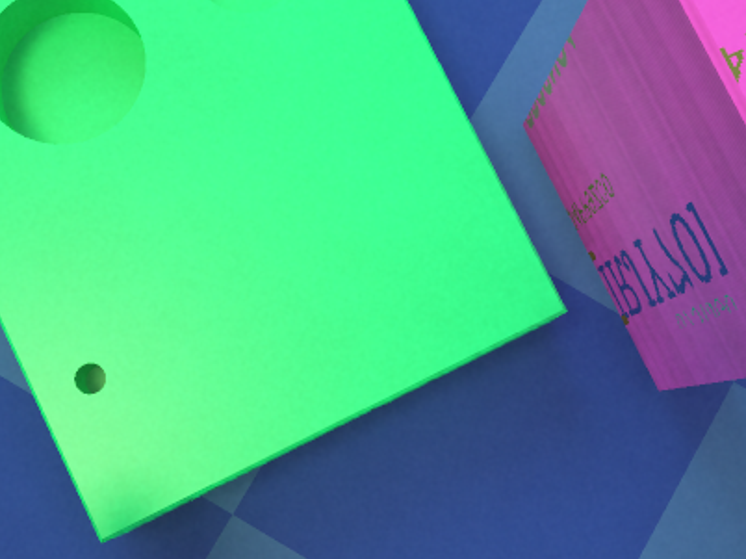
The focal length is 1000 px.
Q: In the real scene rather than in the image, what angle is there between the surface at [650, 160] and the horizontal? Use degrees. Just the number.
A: 90
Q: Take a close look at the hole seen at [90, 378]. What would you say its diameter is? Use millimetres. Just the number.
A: 4
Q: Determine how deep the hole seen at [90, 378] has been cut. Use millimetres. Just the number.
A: 6
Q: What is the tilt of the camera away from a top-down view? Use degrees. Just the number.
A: 9
